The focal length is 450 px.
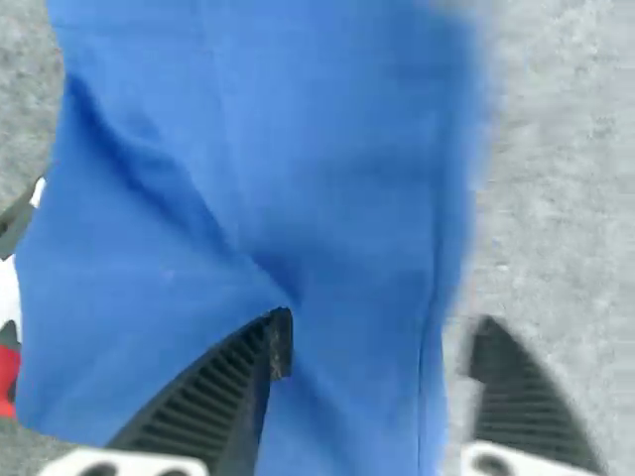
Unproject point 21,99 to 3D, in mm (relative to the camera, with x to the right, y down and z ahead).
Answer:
(-135, -62, 198)

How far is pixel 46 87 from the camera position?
0.659 feet

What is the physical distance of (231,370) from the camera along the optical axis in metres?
0.101

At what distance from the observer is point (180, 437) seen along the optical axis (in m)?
0.083

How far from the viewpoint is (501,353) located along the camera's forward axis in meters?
0.106

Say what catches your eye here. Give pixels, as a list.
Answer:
- smooth blue shirt [248, 197]

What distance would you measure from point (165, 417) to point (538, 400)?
0.243ft

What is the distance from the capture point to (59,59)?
0.657 feet

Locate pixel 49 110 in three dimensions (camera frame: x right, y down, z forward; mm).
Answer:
(-125, -58, 202)

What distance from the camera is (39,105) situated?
0.200 metres

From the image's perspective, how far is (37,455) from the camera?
0.207 metres

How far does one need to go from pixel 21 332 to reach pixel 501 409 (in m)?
0.167

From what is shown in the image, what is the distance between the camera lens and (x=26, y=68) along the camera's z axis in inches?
7.80

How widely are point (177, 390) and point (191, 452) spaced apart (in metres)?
0.015
